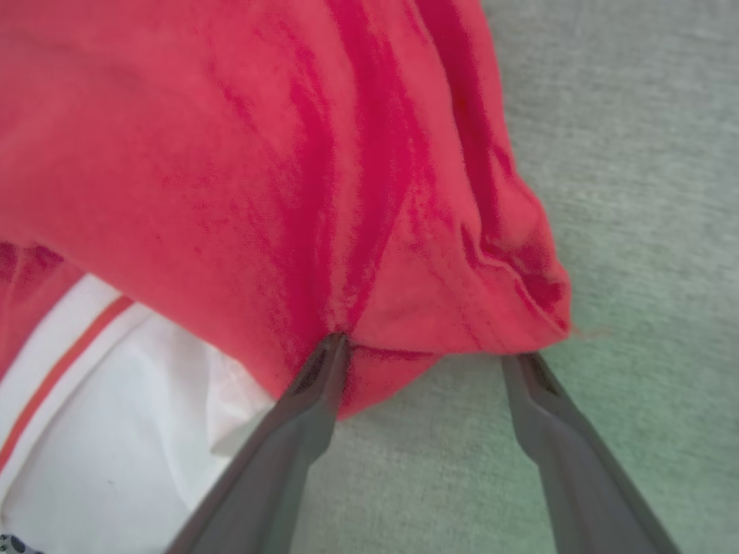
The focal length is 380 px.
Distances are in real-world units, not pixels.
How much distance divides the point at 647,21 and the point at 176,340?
141 millimetres

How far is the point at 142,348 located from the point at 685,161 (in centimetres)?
14.6

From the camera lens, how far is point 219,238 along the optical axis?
0.337 feet

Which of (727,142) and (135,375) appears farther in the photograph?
(135,375)

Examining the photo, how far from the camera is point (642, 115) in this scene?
0.253 feet

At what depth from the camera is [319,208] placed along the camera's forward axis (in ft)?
0.320

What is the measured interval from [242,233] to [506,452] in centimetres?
9.1

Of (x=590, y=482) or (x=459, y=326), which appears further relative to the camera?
(x=459, y=326)

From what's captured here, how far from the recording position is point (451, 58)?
0.081m

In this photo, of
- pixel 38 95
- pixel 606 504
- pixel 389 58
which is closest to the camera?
pixel 606 504

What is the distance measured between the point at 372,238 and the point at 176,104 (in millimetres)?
62

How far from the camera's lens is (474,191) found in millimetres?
84

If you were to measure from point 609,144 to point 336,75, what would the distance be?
6.5cm

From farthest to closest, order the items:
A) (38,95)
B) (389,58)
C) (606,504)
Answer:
(38,95) > (389,58) > (606,504)

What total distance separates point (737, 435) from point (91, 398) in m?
0.176

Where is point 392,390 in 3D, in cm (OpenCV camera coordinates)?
(0.6, 3.0, 10.0)

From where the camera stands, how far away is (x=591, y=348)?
0.087 m

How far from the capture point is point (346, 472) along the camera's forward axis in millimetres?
114

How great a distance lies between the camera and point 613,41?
0.253 ft

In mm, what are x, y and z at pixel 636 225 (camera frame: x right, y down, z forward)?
(61, -12, 80)

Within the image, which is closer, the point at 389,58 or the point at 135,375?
the point at 389,58

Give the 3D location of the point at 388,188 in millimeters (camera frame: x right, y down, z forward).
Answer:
(4, -21, 90)

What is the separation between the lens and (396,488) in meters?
0.110
